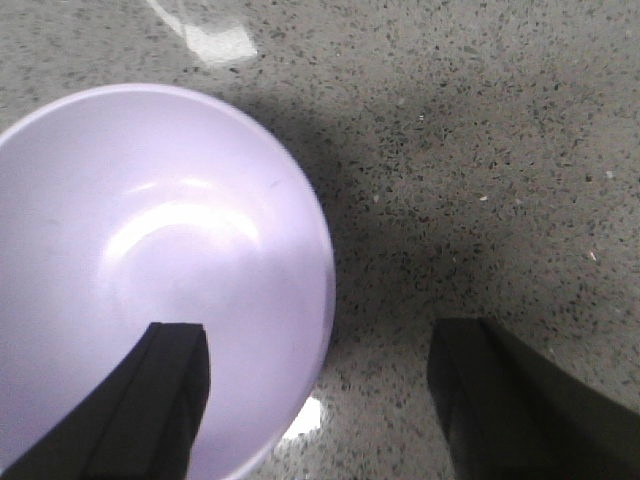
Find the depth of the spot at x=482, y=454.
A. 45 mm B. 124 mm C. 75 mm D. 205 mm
C.
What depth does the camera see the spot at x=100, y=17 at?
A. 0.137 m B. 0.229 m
B.
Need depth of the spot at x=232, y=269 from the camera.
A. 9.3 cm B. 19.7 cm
B.
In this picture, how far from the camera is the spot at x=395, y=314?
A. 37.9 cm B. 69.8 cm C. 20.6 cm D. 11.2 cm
C.
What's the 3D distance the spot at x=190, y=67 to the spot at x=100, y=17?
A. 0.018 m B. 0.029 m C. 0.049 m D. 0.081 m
C.
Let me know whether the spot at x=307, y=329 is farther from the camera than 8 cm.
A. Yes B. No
A.
